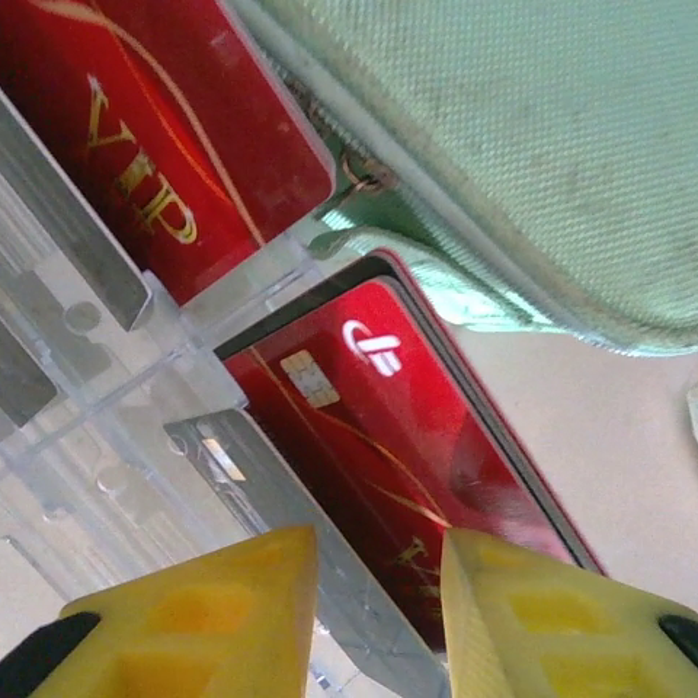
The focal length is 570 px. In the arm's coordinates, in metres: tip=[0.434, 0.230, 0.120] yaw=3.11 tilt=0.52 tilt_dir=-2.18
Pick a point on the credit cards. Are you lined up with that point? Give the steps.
Credit cards: pixel (391, 423)
Going straight down, the gripper lands at: (366, 533)
Gap right in the picture ≈ 0.001 m
Gap up in the picture ≈ 0.022 m
Picture right, in the arm's axes = (cos(yaw), sin(yaw)) = (cos(3.11), sin(3.11)) = (-1.000, 0.032)
Picture up, in the arm's axes = (-sin(yaw), cos(yaw)) = (-0.032, -1.000)
Move = gap right * picture right + gap up * picture up = 0.001 * (-1.000, 0.032) + 0.022 * (-0.032, -1.000) = (-0.002, -0.022) m
New position = tip + move = (0.434, 0.230) + (-0.002, -0.022) = (0.432, 0.208) m
Distance to move = sqrt((-0.002)^2 + (-0.022)^2) = 0.022 m
Lined up (within 0.02 m)? 0.022 >= 0.02, so no
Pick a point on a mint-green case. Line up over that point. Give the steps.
Mint-green case: pixel (566, 146)
Going straight down, the gripper lands at: (366, 533)
Gap right in the picture ≈ 0.042 m
Gap up in the picture ≈ 0.073 m
Picture right, in the arm's axes = (cos(yaw), sin(yaw)) = (cos(3.11), sin(3.11)) = (-1.000, 0.032)
Picture up, in the arm's axes = (-sin(yaw), cos(yaw)) = (-0.032, -1.000)
Move = gap right * picture right + gap up * picture up = 0.042 * (-1.000, 0.032) + 0.073 * (-0.032, -1.000) = (-0.044, -0.072) m
New position = tip + move = (0.434, 0.230) + (-0.044, -0.072) = (0.390, 0.158) m
Distance to move = sqrt((-0.044)^2 + (-0.072)^2) = 0.084 m
Lined up already (within 0.02 m)? 0.084 >= 0.02, so no
